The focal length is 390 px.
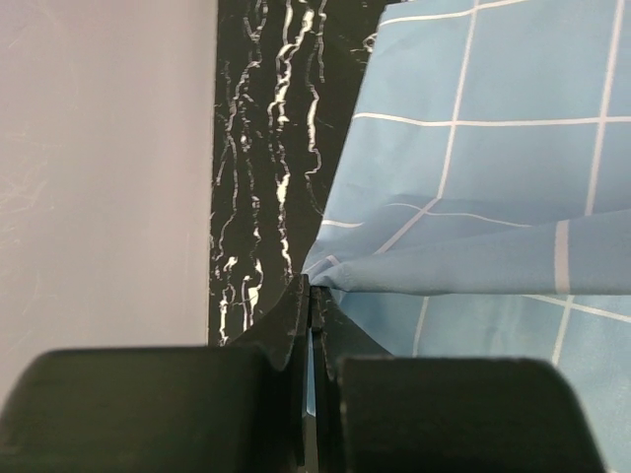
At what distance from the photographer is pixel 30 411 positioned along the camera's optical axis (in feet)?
0.101

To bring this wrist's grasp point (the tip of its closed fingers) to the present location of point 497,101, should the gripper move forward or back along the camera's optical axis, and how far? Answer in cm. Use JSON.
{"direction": "forward", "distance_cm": 8.3}

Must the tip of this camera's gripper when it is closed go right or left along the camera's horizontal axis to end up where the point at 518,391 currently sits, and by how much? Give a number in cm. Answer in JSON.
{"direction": "right", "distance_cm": 1.9}

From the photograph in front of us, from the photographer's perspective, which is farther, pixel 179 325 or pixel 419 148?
pixel 179 325

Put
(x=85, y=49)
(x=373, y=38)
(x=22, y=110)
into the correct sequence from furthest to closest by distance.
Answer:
1. (x=85, y=49)
2. (x=22, y=110)
3. (x=373, y=38)

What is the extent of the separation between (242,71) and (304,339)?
1.307 ft

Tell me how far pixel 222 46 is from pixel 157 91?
94mm

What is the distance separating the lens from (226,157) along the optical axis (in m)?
0.426

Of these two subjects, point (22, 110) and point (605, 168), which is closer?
point (605, 168)

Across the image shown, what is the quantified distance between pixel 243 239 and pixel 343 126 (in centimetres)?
15.5

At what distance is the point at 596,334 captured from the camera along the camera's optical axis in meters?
0.199

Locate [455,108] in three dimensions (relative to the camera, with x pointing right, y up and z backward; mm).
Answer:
(89, 84, -244)

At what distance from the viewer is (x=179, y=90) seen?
475 millimetres

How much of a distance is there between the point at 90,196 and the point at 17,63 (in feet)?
0.432

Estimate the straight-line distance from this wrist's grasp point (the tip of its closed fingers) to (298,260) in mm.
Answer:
202

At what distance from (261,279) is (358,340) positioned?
0.298 m

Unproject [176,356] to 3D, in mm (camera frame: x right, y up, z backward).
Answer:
(-12, -10, -34)

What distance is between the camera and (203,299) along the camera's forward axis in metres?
0.435

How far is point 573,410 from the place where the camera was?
31 mm

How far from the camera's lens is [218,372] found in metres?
0.033

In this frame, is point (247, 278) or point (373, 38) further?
point (247, 278)

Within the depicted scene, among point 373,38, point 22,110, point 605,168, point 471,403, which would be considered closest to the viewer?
point 471,403

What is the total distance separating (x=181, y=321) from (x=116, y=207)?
0.150 m

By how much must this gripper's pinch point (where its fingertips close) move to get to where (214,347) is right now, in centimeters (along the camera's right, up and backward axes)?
(-0.7, 1.0, 11.5)

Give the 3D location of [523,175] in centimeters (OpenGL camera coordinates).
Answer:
(11.9, 3.7, -22.1)

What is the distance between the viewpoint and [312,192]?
346 mm

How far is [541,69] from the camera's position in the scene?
0.222 m
